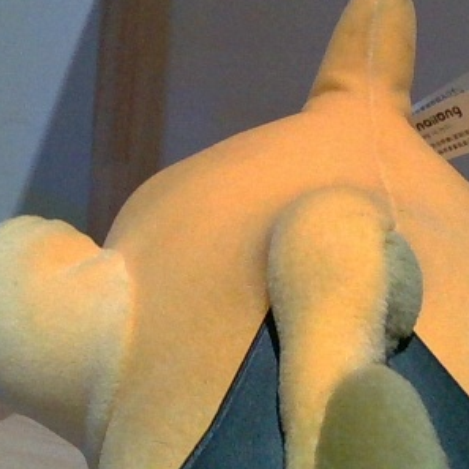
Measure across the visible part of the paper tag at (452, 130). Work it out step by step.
Real size ≈ 1.9 cm
Endpoints: (439, 101), (463, 154)
Apparent size = sqrt((463 - 439)^2 + (154 - 101)^2) = 58 px
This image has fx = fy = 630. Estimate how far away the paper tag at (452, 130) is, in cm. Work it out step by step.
Distance from the camera = focal length * real size / apparent size = 630 * 1.9 / 58 = 20.6 cm
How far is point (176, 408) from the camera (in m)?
0.10
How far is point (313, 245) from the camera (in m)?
0.08
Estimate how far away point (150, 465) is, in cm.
9.8
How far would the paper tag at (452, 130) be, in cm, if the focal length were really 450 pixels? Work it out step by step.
Distance from the camera = focal length * real size / apparent size = 450 * 1.9 / 58 = 14.7 cm
